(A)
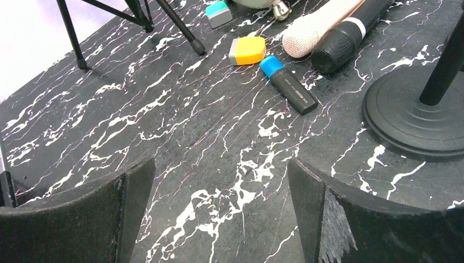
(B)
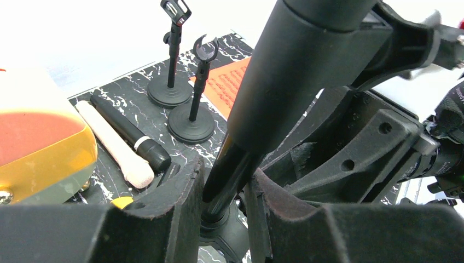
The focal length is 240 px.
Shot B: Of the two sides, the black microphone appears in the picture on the left.
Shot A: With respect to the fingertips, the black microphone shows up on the right side of the frame.
